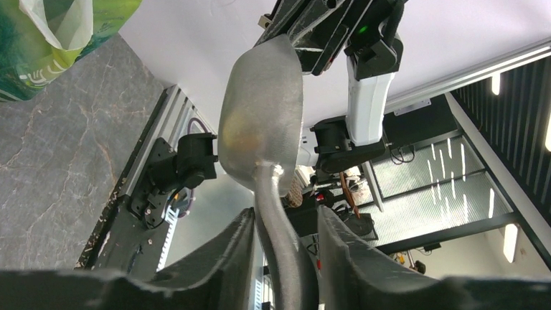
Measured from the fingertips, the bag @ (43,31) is 263mm away.
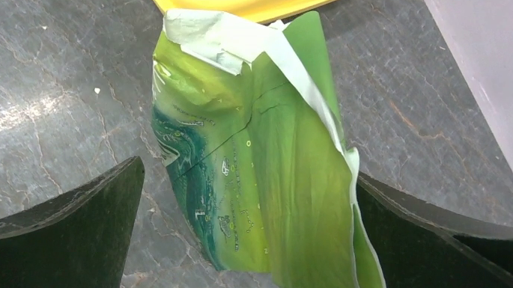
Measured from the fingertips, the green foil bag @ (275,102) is 35mm away.
